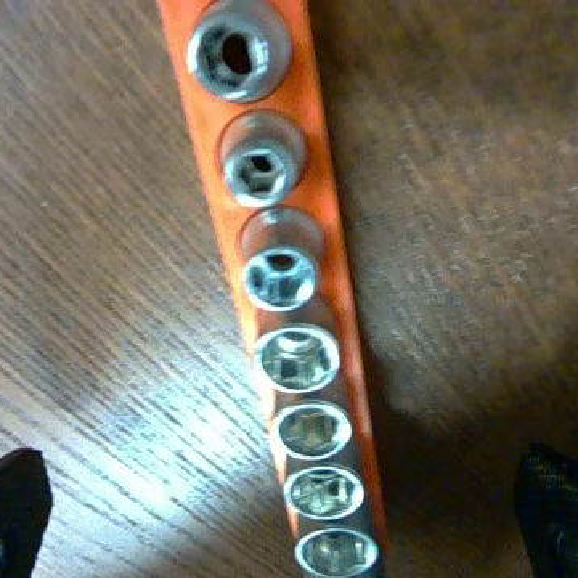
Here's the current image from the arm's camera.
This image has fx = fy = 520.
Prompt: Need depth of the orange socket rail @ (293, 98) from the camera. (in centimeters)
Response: approximately 6 centimeters

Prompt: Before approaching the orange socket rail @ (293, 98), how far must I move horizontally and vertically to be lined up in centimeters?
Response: right: 0 centimeters; up: 7 centimeters

